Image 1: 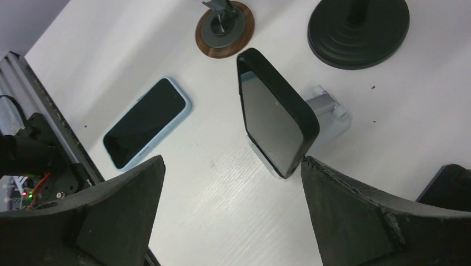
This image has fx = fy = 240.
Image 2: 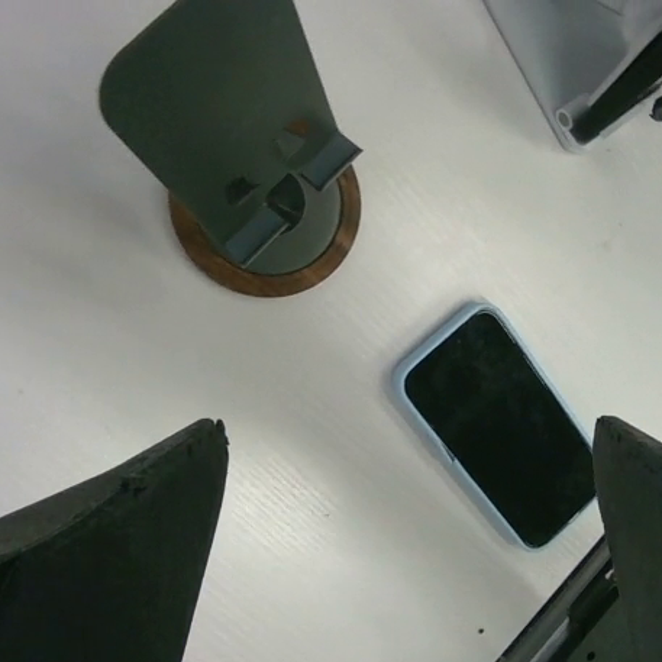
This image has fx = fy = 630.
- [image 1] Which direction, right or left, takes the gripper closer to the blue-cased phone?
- left
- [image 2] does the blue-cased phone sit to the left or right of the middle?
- right
